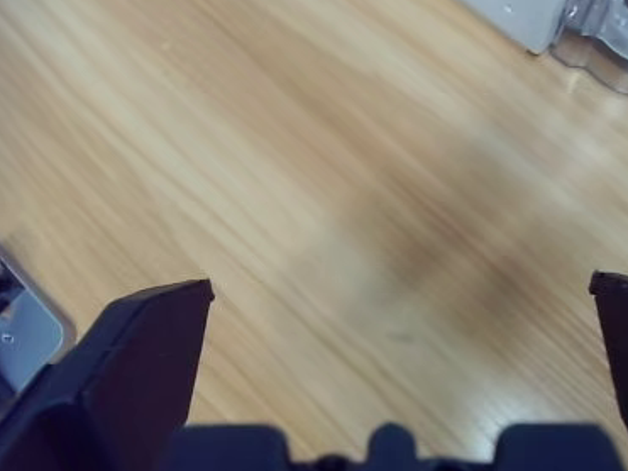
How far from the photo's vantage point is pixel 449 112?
262 millimetres

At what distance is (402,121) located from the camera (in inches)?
10.52

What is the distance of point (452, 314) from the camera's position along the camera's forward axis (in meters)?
0.236

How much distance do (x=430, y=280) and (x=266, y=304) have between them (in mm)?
85

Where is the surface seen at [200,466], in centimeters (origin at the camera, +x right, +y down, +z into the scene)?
(-1.3, 2.6, 5.5)

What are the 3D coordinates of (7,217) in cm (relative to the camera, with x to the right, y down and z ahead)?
(-16.9, -0.8, 31.2)

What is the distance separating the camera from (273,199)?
27.5 centimetres

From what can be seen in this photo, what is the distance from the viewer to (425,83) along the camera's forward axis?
0.269 metres

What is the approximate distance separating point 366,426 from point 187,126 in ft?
0.614

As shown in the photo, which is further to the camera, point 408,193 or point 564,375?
point 408,193

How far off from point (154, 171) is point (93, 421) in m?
0.232

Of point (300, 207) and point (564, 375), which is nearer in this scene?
point (564, 375)

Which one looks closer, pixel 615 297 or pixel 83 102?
pixel 615 297

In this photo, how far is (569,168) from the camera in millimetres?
239

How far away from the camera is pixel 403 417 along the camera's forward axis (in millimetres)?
230

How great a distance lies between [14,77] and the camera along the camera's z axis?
334 mm

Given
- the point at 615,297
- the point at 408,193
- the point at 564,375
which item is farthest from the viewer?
the point at 408,193

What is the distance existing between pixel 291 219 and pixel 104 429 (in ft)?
0.638

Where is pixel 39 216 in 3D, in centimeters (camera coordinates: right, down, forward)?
(-15.0, -0.9, 30.7)

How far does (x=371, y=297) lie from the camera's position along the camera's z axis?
0.248 metres

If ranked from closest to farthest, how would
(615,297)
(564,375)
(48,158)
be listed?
(615,297), (564,375), (48,158)

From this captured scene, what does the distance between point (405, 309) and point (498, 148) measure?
94 millimetres

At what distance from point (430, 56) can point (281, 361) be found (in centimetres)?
17.6
